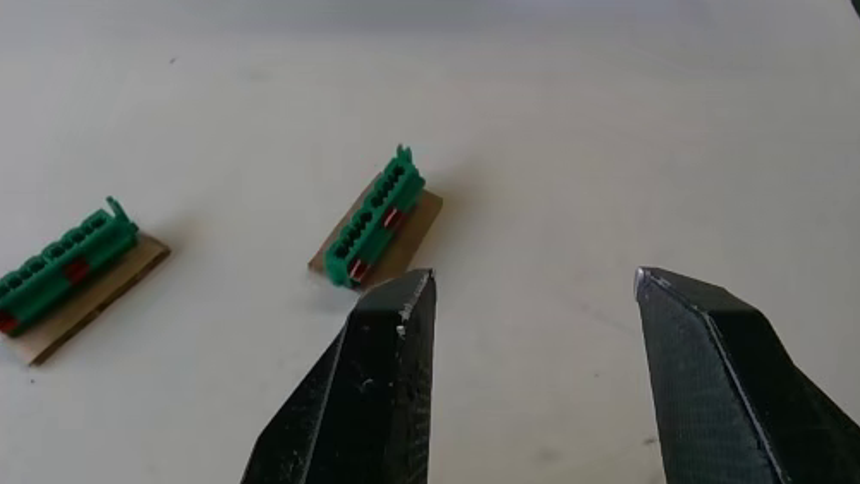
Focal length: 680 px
Operator: What is the longest measurement of the small green terminal block @ [392, 198], in cm? A rough figure will do. Reply in plain English.
Robot: Taking its longest dimension, the small green terminal block @ [392, 198] measures about 5 cm.
Operator: So how far away from us is the small green terminal block @ [392, 198] in this picture, in cm? A rough figure will do. Reply in plain English.
Robot: The distance between the lens and the small green terminal block @ [392, 198] is 21 cm.
